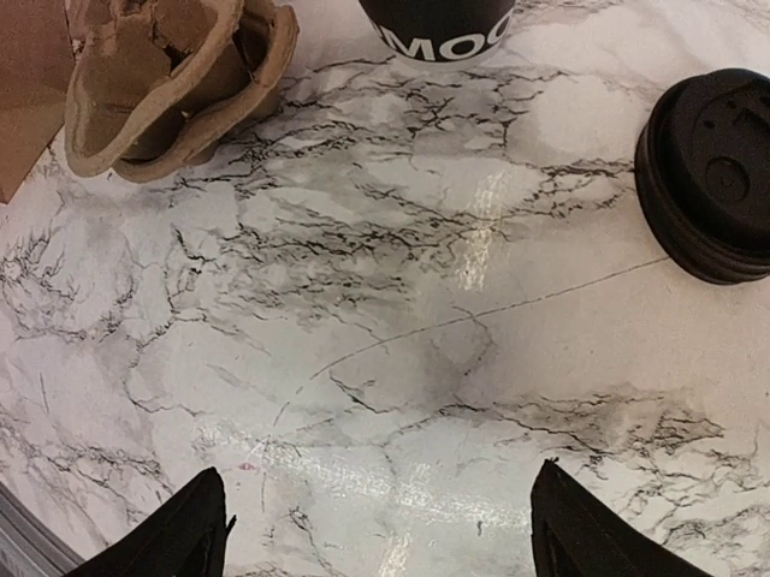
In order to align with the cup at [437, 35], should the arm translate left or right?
right

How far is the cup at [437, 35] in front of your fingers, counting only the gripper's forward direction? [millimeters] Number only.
106

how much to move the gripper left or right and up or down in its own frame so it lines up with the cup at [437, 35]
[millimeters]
right: 23 and up: 113

